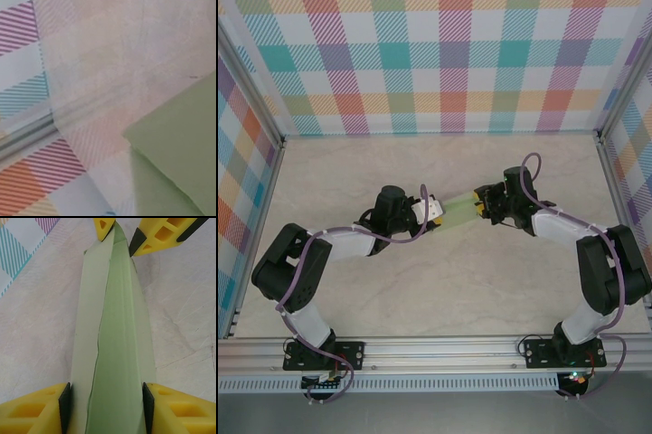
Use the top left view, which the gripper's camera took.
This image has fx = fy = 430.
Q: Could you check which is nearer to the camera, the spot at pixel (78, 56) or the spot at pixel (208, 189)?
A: spot at pixel (208, 189)
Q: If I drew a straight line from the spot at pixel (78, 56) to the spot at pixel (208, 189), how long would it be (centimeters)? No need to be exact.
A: 40
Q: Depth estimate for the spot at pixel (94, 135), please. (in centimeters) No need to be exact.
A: 60
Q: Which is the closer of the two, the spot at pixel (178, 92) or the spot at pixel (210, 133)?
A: spot at pixel (210, 133)
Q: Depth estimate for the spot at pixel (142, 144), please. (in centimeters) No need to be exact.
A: 10
